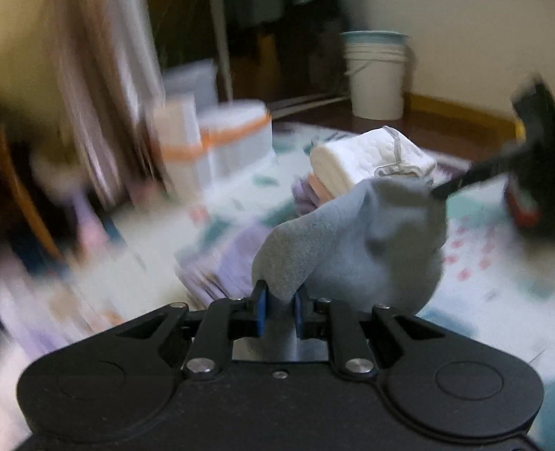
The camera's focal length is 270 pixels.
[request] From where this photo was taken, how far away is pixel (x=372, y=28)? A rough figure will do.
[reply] 113cm, roughly.
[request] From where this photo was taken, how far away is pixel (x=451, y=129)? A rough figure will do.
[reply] 101cm, roughly.
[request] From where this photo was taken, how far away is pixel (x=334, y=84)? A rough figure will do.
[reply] 128cm, roughly.
